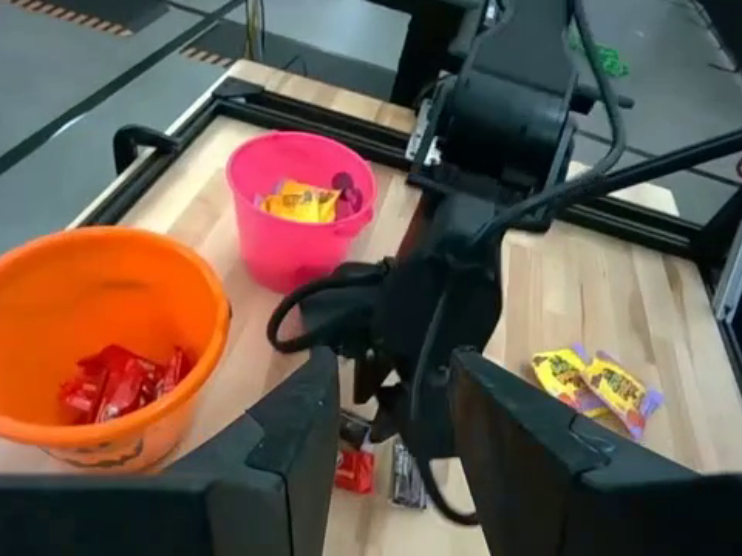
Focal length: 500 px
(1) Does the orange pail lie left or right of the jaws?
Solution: left
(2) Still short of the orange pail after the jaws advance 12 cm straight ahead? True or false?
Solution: true
